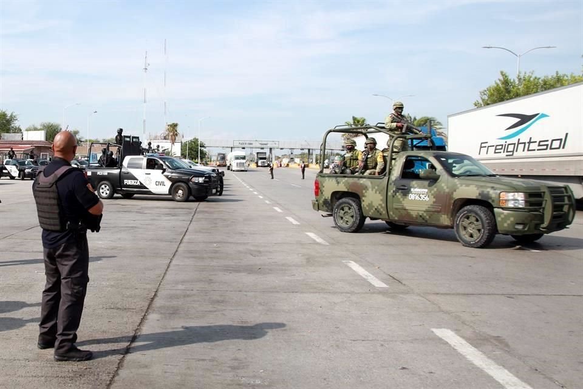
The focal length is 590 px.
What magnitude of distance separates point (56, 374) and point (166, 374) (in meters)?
0.78

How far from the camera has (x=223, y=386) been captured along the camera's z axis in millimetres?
4070

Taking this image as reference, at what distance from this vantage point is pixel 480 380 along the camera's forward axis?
4234 mm

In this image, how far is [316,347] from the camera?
4949 mm

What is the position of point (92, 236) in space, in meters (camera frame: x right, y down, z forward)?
(-3.93, 0.82, 11.66)

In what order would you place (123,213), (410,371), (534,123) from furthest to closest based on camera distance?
(534,123) > (123,213) > (410,371)

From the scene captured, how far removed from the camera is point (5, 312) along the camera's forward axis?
19.3 ft

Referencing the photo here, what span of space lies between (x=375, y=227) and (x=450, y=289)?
21.9ft

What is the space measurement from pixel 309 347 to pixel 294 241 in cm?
656

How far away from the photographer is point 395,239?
38.9 feet

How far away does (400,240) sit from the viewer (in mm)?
11695

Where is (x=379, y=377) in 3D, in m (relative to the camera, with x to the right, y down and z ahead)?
(0.64, 1.32, 4.28)

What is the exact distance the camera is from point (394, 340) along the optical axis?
17.0 ft

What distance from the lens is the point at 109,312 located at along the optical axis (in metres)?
5.95

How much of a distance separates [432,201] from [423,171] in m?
0.59

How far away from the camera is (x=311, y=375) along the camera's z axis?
4297 millimetres

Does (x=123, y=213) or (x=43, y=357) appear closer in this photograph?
(x=43, y=357)

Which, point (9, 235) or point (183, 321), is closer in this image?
point (183, 321)

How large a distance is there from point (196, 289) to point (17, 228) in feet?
24.5

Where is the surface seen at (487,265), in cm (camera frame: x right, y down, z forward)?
(301, 108, 903)

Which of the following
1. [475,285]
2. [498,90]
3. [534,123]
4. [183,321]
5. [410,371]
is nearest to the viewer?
[410,371]

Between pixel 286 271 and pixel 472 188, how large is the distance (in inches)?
158

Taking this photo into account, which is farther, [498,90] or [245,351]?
[498,90]
